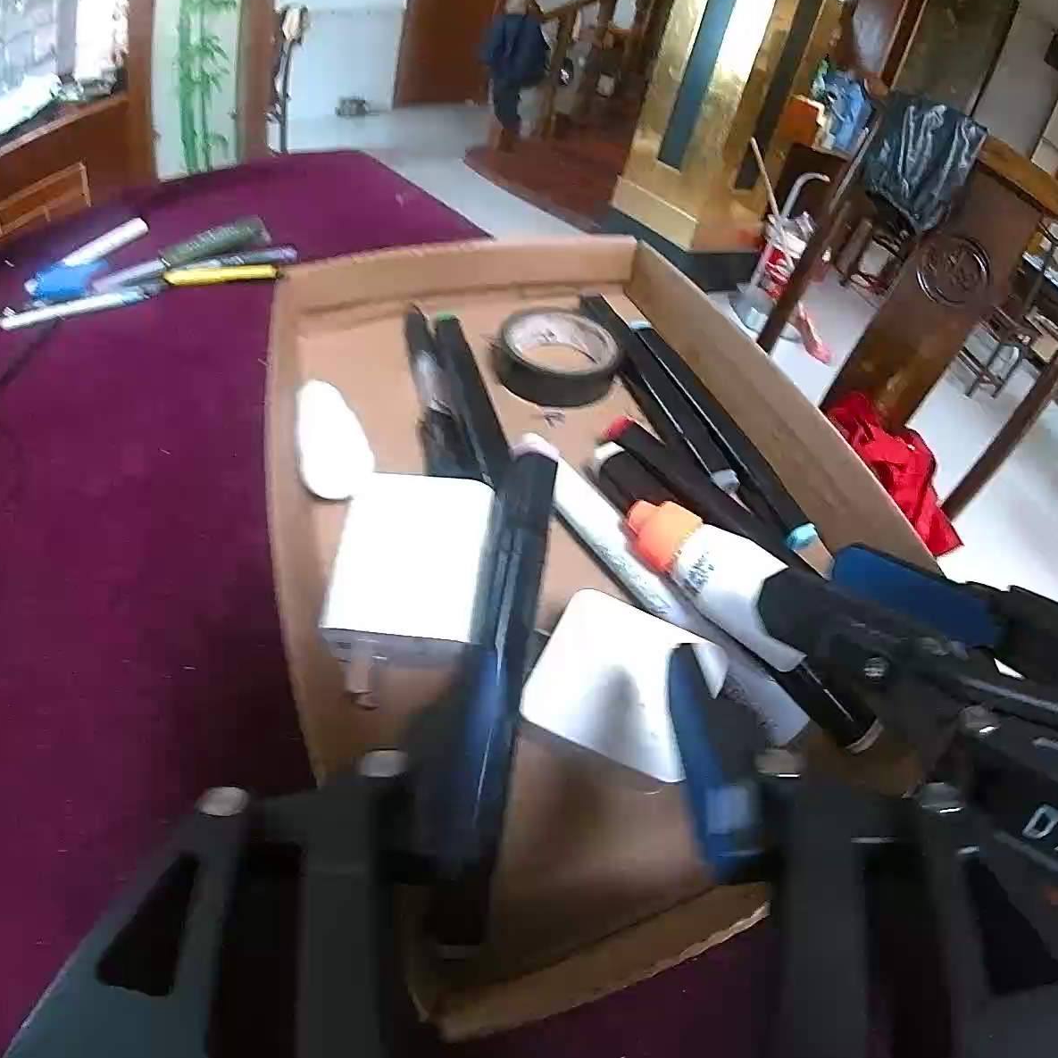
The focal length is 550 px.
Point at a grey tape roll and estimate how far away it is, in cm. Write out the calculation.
Location: (575, 349)
Edge pixels: (498, 333), (612, 381)
Span in pixels = sqrt((612 - 498)^2 + (381 - 333)^2) = 124 px
Real span: about 5.7 cm
Depth = focal length * real span / span in pixels = 550 * 5.7 / 124 = 25.3 cm
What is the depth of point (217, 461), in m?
0.199
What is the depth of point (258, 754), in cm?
13.6
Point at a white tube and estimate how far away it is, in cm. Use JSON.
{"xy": [586, 511], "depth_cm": 19.4}
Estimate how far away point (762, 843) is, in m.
0.066
